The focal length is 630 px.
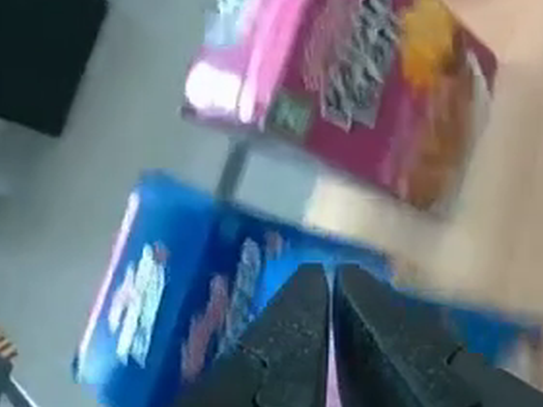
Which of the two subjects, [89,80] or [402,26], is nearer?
[402,26]

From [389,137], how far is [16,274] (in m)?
2.373

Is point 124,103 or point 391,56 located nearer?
point 391,56

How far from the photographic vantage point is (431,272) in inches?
10.46

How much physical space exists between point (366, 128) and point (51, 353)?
2087 millimetres

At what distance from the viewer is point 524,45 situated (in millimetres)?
262

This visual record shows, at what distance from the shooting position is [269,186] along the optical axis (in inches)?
64.12

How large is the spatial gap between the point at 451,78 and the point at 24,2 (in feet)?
7.295

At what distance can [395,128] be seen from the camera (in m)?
0.226

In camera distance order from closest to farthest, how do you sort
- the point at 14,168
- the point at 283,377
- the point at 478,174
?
1. the point at 283,377
2. the point at 478,174
3. the point at 14,168

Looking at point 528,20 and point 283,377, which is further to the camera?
point 528,20

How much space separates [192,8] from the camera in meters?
2.011

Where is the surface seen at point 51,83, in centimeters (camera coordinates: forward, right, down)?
(228.0, -80.8, -44.0)

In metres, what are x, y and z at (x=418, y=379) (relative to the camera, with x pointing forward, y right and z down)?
(0.066, 0.015, 0.018)

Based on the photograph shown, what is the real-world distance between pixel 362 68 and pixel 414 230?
95 millimetres

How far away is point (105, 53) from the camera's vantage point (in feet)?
7.542

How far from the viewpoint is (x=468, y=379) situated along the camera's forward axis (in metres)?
0.066

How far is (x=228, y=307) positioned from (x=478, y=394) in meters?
0.138

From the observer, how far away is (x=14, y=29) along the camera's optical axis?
2.151 m

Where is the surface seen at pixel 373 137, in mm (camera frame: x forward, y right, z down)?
(218, 36, -23)

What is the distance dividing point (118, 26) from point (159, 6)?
22.9 cm

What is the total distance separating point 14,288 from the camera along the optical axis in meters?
2.335

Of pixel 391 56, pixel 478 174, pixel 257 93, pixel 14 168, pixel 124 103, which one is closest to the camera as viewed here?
pixel 257 93
